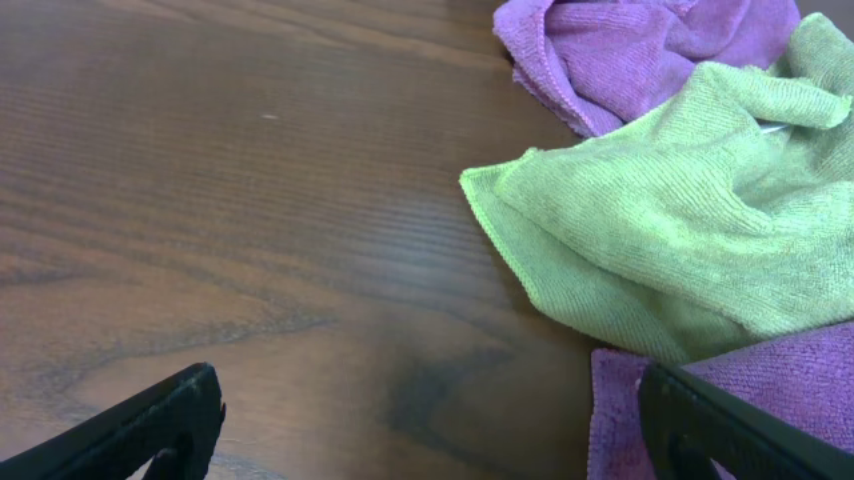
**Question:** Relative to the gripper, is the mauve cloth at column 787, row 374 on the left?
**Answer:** no

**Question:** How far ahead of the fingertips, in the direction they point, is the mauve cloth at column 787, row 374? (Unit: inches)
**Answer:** 1.8 inches

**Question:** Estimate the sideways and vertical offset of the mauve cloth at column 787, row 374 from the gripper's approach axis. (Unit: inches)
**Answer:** right 5.0 inches, then down 1.4 inches

